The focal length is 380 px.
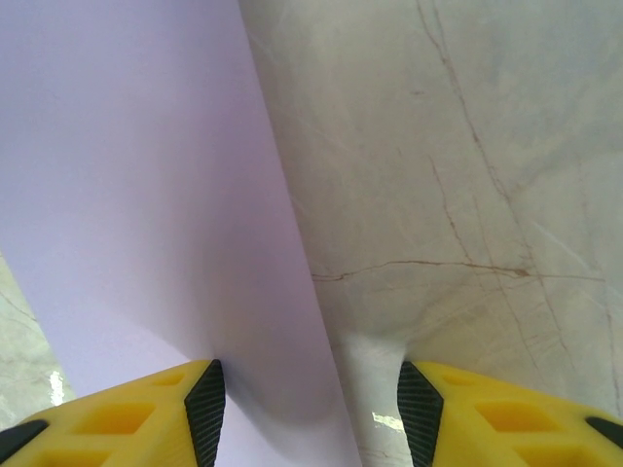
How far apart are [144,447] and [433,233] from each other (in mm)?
62

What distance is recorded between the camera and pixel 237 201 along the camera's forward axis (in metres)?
0.083

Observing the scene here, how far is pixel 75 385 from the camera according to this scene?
123 mm

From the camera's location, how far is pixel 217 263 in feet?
0.297

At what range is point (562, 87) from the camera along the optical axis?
0.062 meters

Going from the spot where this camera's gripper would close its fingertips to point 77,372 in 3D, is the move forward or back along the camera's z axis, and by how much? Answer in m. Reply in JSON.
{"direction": "forward", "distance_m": 0.027}

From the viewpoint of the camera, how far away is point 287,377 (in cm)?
9.9

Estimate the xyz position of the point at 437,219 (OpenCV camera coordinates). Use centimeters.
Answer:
(2.6, -0.3, 7.5)

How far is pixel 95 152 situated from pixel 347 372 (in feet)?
0.259

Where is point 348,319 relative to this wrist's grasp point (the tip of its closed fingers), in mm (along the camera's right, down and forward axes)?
(8, -15, -4)

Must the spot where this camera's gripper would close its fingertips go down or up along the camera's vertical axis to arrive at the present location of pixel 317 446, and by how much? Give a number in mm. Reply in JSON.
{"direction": "down", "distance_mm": 24}

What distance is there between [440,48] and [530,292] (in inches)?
1.97

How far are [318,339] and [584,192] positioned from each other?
0.203 feet

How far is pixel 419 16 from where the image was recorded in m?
0.062

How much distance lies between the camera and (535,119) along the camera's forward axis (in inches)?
2.53

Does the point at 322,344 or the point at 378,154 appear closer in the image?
the point at 378,154

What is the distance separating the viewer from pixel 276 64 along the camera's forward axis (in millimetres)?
71

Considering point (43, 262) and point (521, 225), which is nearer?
point (521, 225)

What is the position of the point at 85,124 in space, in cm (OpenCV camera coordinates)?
(-4.9, -2.5, 8.4)

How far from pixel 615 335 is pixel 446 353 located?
33 millimetres

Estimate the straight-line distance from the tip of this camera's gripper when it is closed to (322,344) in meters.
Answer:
0.009

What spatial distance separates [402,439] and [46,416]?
81 mm

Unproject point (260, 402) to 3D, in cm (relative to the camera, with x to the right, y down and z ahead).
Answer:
(-1.3, 4.6, 10.5)

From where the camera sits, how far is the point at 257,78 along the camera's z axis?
72 millimetres
